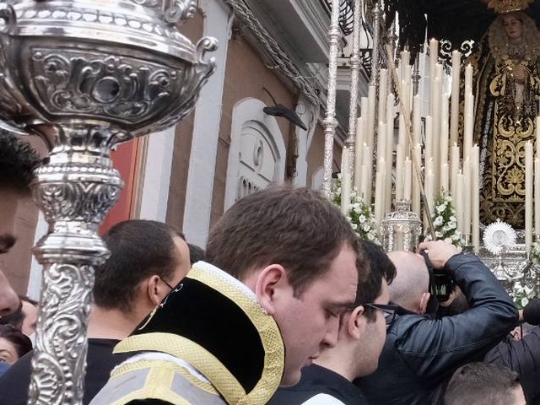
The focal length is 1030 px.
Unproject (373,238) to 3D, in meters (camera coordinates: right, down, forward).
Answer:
(0.67, 0.23, 6.62)

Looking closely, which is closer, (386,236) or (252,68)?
(386,236)

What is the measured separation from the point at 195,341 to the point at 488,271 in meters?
2.13

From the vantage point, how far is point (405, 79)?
7.05m

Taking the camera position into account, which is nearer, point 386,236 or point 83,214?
point 83,214

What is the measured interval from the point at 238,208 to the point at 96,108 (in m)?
0.64

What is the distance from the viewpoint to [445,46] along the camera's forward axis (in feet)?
28.8

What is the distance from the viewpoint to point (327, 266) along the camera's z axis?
6.27ft

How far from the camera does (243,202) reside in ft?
6.67

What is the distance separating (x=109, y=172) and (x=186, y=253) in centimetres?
129

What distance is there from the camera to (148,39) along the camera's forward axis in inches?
55.3

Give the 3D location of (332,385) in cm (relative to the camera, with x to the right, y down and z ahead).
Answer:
(16, 47, 269)

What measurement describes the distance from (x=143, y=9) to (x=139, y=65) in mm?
97

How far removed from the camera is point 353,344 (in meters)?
2.76

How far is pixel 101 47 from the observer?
1379 mm

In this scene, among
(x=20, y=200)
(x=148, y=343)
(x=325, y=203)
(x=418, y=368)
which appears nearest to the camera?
(x=20, y=200)

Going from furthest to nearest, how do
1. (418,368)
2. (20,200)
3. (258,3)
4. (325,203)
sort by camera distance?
(258,3), (418,368), (325,203), (20,200)

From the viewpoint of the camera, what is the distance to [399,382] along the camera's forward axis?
3294 millimetres

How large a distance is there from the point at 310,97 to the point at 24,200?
399 inches

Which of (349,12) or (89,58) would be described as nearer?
(89,58)

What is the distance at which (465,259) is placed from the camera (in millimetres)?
3689

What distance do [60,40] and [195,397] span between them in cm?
58

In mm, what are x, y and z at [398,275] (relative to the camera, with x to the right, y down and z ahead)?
(455, 258, 3638)
